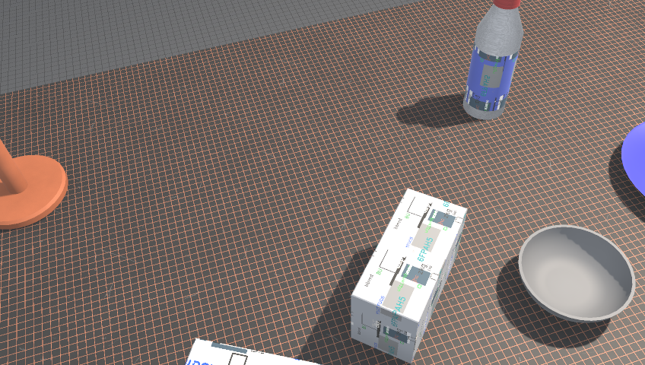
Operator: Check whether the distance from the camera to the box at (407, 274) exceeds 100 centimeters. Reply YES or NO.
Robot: NO
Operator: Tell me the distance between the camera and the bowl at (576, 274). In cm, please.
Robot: 63.2
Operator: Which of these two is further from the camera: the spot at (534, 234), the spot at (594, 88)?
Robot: spot at (594, 88)
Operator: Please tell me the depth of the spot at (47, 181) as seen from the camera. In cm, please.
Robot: 72.9
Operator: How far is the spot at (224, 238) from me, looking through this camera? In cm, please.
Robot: 68.3
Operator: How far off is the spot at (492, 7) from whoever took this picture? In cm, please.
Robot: 69.3
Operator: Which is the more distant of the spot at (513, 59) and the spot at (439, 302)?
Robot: spot at (513, 59)
